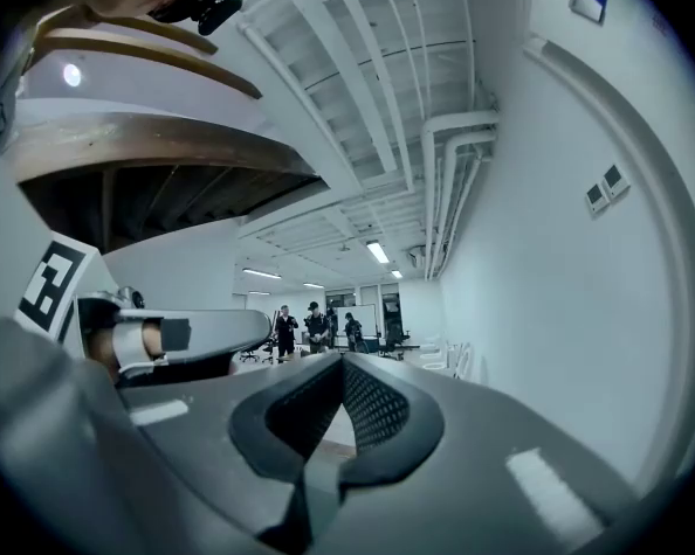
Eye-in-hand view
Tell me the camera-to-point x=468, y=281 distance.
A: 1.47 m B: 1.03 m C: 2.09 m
C

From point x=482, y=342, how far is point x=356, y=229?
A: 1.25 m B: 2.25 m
B

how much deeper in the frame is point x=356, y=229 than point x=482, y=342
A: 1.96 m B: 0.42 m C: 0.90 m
C

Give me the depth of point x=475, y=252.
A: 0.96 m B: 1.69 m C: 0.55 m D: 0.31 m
B

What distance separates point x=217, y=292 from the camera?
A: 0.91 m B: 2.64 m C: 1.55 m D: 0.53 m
C

